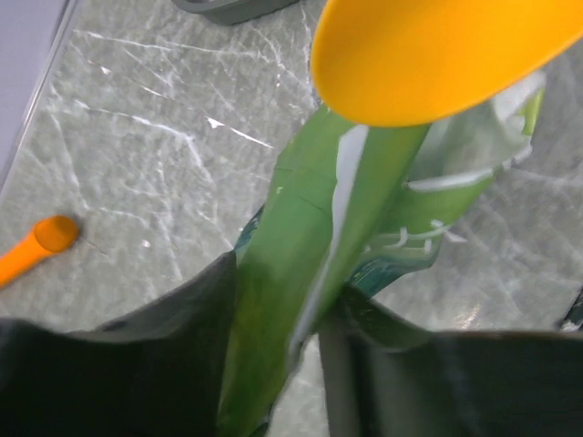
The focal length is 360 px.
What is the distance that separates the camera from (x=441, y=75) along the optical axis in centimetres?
8.7

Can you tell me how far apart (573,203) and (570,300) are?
0.09 meters

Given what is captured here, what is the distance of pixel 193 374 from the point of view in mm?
82

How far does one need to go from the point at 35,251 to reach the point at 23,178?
0.14 meters

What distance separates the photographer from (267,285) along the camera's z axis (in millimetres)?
121

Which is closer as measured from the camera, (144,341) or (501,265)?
(144,341)

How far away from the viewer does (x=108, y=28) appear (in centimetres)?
49.7

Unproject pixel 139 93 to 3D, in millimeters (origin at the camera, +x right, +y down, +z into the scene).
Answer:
(-202, -171, 475)

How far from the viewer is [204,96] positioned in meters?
0.45

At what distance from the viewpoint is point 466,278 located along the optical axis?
34.6 cm

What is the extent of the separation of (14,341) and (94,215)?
517 millimetres

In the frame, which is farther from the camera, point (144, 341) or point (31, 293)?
point (31, 293)

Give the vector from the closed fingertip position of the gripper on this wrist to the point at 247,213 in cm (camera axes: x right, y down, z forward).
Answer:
(-4.4, -2.6, 27.1)

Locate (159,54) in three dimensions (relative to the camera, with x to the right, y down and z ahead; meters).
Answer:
(-0.173, -0.221, 0.469)

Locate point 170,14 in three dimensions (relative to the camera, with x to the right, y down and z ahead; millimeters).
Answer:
(-158, -273, 466)

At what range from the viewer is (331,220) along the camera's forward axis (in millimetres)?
114

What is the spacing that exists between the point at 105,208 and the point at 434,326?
0.43m

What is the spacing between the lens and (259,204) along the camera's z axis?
416mm

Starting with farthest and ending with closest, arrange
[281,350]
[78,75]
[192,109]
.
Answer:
[78,75]
[192,109]
[281,350]

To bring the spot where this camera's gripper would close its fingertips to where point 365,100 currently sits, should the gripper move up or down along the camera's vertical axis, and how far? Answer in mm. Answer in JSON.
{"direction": "up", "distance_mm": 49}

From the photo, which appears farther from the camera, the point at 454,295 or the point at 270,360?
the point at 454,295

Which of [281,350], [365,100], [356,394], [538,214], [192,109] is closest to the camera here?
[356,394]

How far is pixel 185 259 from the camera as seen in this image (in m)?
0.44

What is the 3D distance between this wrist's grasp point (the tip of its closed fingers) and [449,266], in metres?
0.26

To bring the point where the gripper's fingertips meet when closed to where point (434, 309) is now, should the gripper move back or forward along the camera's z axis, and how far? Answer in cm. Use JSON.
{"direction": "forward", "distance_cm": 20.5}

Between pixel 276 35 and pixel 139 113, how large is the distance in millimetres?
207

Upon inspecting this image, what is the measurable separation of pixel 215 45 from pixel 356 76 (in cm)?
41.5
